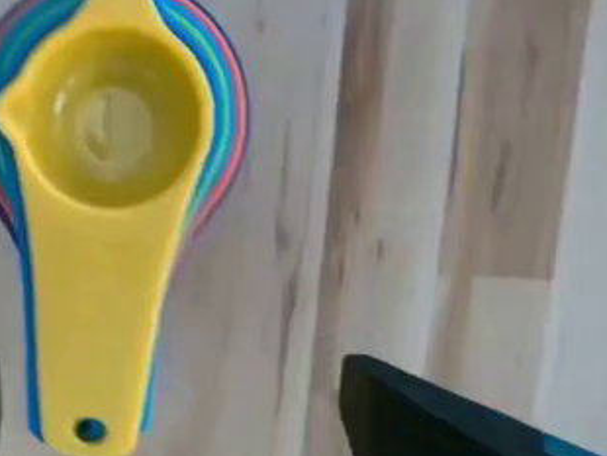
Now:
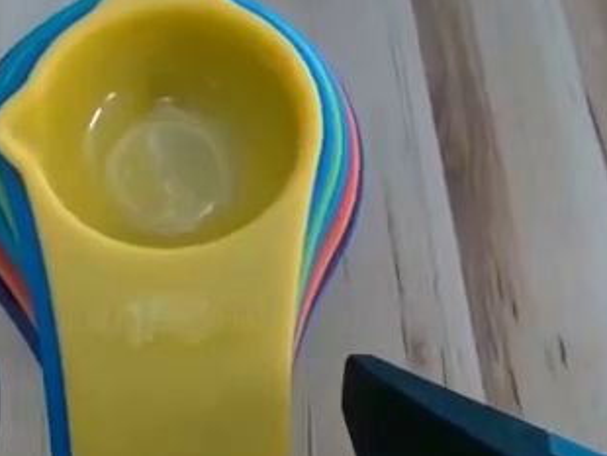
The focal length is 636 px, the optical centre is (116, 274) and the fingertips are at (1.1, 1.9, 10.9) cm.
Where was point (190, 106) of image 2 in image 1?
[133, 86]
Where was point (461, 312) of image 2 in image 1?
[321, 215]
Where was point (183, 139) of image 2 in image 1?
[126, 103]
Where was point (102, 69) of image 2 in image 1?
[73, 62]
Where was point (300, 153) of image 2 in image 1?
[194, 150]
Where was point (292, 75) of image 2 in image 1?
[198, 90]
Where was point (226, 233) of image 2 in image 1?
[138, 201]
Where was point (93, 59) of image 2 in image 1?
[67, 56]
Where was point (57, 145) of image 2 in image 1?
[38, 119]
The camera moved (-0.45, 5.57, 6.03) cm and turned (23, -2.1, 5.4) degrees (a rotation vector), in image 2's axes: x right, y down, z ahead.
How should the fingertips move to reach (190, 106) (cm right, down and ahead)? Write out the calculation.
Match in image 1: (133, 86)
Lens distortion: small
With the camera's turn undone = (133, 86) rotated by (-23, 2.1, -5.4) degrees = (150, 345)
Parallax in y = 345 - 106 = 239 px
Pixels from centre = 345 - 274 = 71 px
Depth = (focal length * move down - pixels from centre * move ahead) / parallax = (636 * 5.57 - 71 * 6.03) / 239 = (3542.52 - 428.13) / 239 = 3114.39 / 239 = 13.0 cm
Right of the camera = (x - centre x) * depth / focal length = (190 - 116) * 13.0 / 636 = 1.5 cm
Down from the camera = (y - centre y) * depth / focal length = (106 - 274) * 13.0 / 636 = -3.4 cm
From the fingertips = (right, down, depth) - fingertips = (1.5, -3.4, 13.0) - (1.1, 1.9, 10.9) = (0.4, -5.3, 2.1) cm
Between the fingers? no
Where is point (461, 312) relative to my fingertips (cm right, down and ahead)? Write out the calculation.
Match in image 1: (321, 215)
Lens distortion: small
With the camera's turn undone = (321, 215) rotated by (-23, 2.1, -5.4) degrees = (362, 456)
Parallax in y = 456 - 312 = 144 px
Pixels from centre = 456 - 274 = 182 px
Depth = (focal length * move down - pixels from centre * move ahead) / parallax = (636 * 5.57 - 182 * 6.03) / 144 = (3542.52 - 1097.46) / 144 = 2445.06 / 144 = 17.0 cm
Right of the camera = (x - centre x) * depth / focal length = (461 - 116) * 17.0 / 636 = 9.2 cm
Down from the camera = (y - centre y) * depth / focal length = (312 - 274) * 17.0 / 636 = 1.0 cm
From the fingertips = (right, down, depth) - fingertips = (9.2, 1.0, 17.0) - (1.1, 1.9, 10.9) = (8.1, -0.9, 6.1) cm
Between the fingers? no
